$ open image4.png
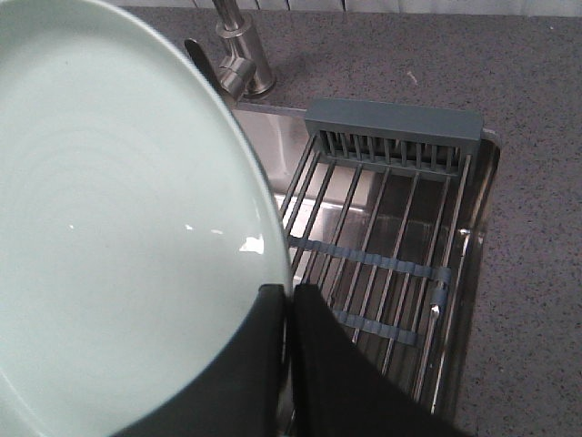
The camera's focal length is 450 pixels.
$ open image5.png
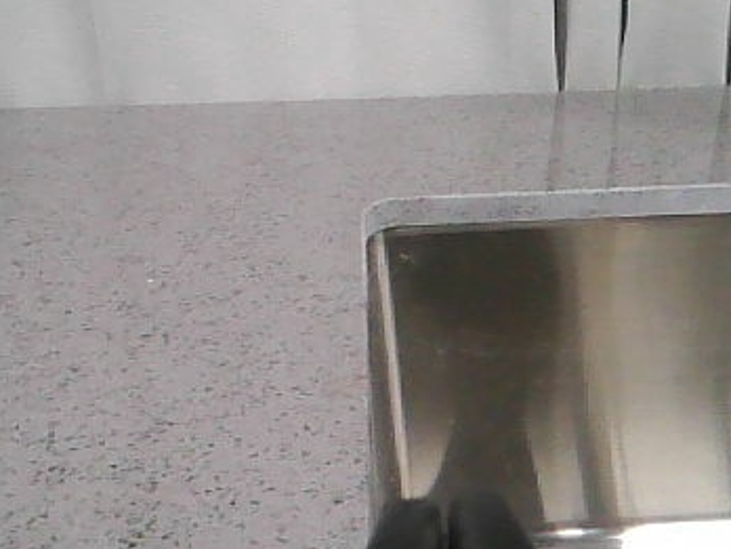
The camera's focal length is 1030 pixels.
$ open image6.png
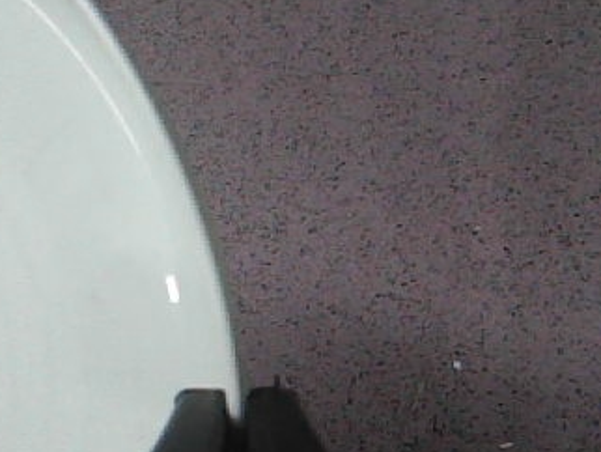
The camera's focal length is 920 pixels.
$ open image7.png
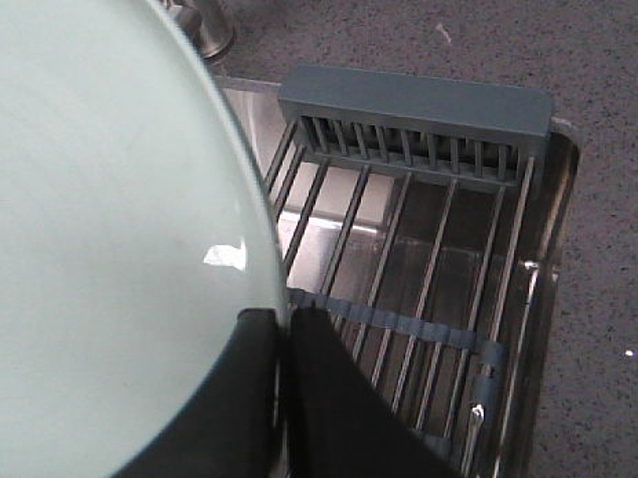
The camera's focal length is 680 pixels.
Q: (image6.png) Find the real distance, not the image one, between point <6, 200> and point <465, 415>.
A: Around 27.7 centimeters.
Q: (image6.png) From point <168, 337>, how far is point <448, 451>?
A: ~26.0 centimeters
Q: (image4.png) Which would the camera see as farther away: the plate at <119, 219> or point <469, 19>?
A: Point <469, 19> is more distant.
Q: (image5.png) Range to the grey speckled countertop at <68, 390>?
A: 34.6 centimeters from the camera.
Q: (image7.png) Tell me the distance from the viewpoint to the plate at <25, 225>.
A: I'd say 14.5 centimeters.
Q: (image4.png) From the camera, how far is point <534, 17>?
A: Close to 51.0 centimeters.
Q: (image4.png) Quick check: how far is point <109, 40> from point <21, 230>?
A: It's about 8.1 centimeters.
